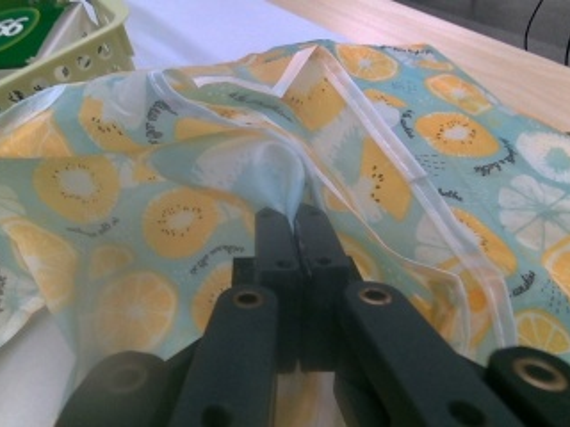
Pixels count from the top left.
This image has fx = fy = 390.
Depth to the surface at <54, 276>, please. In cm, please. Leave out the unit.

16.7

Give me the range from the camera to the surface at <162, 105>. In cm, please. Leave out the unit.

15.3

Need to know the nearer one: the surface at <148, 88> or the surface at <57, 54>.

surface at <148, 88>

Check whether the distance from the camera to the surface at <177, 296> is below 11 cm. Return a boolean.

False

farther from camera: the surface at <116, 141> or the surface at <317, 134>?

surface at <317, 134>

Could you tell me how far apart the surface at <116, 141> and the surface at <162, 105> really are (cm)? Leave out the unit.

2.5

